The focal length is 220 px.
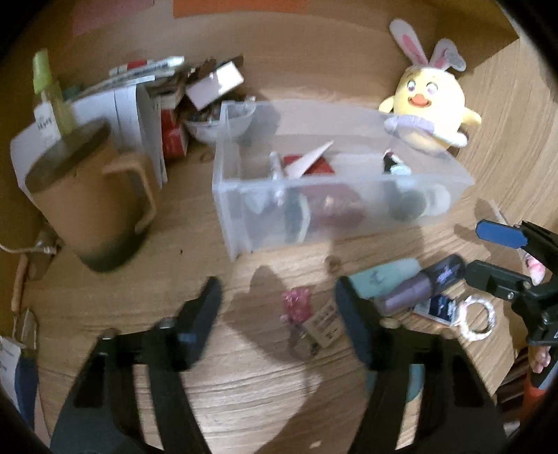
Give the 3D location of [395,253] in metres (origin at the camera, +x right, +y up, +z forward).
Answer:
(0.113, -0.027, 0.185)

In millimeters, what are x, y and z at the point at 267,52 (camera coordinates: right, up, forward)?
(-19, 278, 261)

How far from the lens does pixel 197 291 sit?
0.154 m

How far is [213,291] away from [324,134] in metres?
0.251

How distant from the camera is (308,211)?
15.0 centimetres

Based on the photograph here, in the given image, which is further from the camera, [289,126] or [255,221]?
[289,126]

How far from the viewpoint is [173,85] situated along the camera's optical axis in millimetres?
184

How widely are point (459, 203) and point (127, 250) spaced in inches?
17.14

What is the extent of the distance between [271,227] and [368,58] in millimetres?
394

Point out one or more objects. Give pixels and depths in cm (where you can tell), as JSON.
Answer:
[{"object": "pink charm", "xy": [296, 307], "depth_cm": 15.0}, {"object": "paper tag", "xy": [324, 325], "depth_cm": 13.1}, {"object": "tan lidded mug", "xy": [87, 203]}, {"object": "small bowl", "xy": [209, 129], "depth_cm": 24.4}, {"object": "clear plastic bin", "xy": [230, 224]}]

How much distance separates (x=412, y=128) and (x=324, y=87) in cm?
18.2

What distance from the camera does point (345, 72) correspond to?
0.313 metres

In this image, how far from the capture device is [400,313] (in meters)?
0.145

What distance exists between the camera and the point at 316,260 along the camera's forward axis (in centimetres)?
17.9

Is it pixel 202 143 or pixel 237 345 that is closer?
pixel 237 345

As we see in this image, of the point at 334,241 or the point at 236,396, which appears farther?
the point at 334,241

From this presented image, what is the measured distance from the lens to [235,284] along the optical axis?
0.161m

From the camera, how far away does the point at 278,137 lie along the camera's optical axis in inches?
10.36
